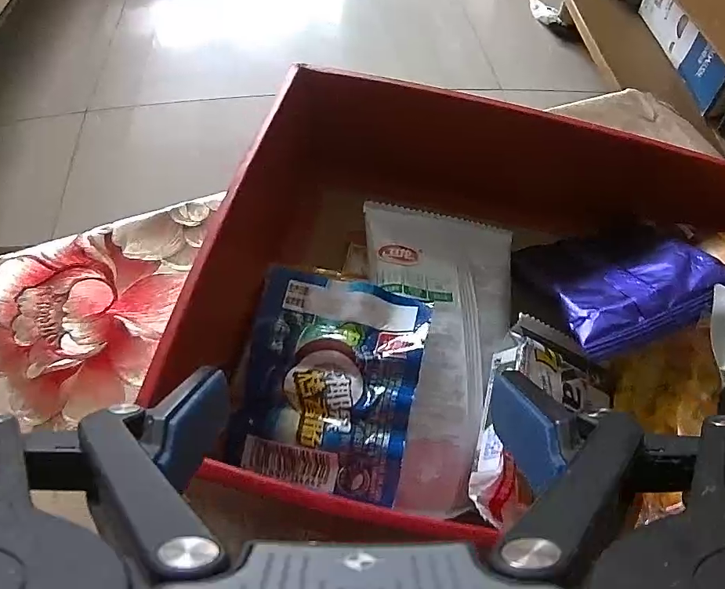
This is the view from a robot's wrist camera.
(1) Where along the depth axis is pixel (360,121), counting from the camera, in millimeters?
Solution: 261 millimeters
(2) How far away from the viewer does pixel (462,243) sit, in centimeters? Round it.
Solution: 26 centimeters
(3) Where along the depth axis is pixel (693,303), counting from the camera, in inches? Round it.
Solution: 8 inches
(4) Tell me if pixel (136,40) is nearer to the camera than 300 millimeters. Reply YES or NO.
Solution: NO
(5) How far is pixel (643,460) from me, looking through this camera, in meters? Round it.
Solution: 0.09 meters
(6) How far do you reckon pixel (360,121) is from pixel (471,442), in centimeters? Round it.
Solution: 15 centimeters
